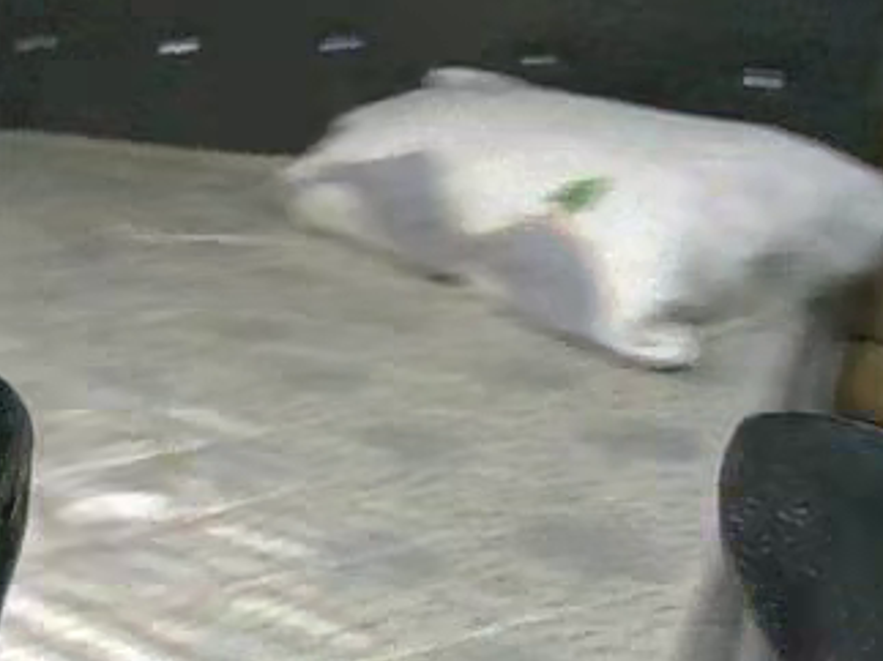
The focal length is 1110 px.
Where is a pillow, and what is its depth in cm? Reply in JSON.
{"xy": [630, 228], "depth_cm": 98.1}
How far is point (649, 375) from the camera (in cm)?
93.4
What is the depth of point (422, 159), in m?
1.174
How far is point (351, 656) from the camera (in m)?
0.643
